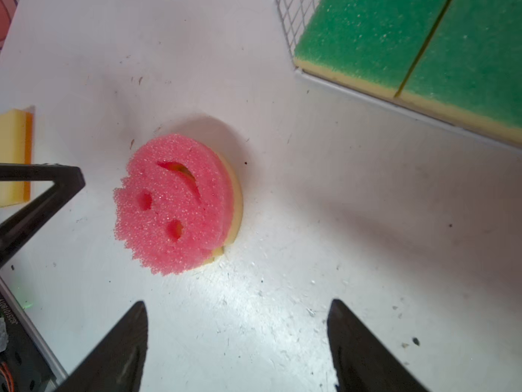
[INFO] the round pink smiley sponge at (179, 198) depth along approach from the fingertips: 10 cm.
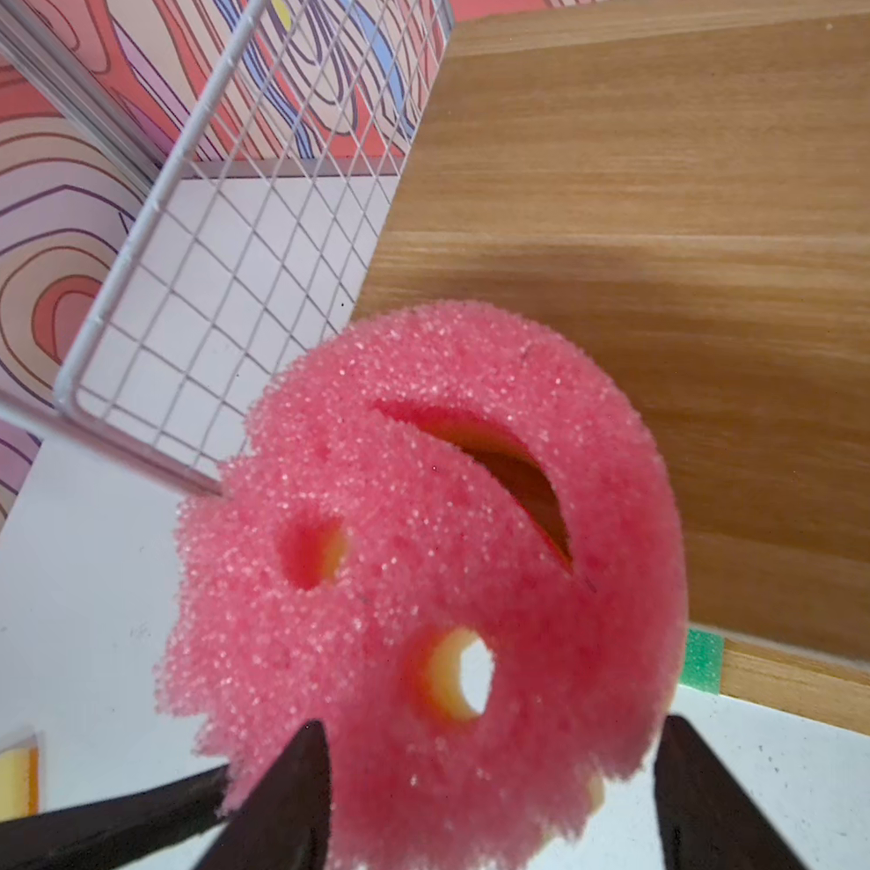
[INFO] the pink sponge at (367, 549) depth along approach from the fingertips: 3 cm.
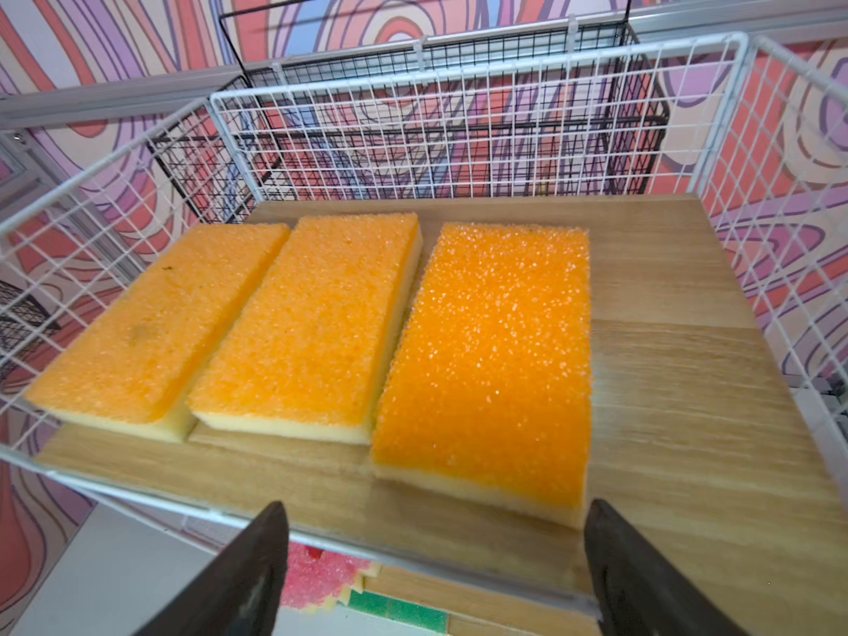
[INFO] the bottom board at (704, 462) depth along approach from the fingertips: 2 cm.
